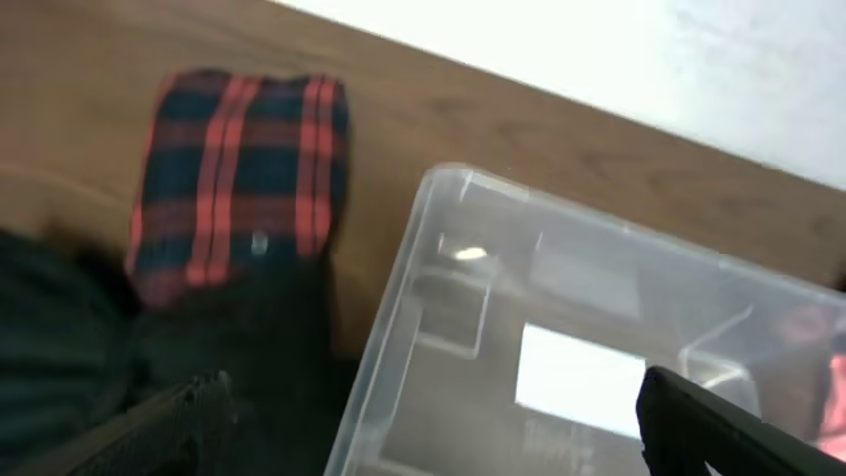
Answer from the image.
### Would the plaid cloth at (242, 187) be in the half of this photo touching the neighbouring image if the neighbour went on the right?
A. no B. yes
A

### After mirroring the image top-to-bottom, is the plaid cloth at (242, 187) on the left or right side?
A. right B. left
B

